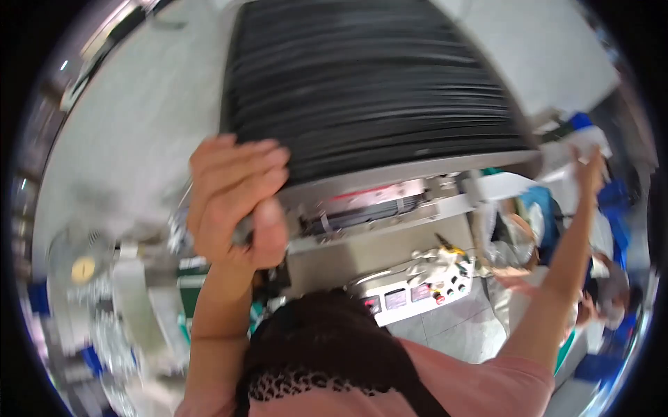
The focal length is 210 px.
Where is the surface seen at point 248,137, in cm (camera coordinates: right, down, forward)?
(-6.3, -6.0, 13.3)

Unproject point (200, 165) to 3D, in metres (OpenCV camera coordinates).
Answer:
(-0.082, -0.034, 0.104)

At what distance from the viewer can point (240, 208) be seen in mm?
104

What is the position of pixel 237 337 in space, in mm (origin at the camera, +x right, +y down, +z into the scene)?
(-130, 148, 223)

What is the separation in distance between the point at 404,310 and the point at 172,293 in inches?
39.11

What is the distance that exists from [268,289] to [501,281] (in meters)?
1.218

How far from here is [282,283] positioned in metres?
0.618

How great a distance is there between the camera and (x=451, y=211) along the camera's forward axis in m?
0.576

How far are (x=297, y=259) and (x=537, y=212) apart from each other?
4.447 ft

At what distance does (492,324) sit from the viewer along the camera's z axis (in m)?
1.021

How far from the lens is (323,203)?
1.418ft

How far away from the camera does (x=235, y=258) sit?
13.2 centimetres

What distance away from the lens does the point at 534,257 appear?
651mm

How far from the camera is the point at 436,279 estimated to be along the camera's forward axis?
0.578 meters

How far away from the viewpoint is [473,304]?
1089 millimetres
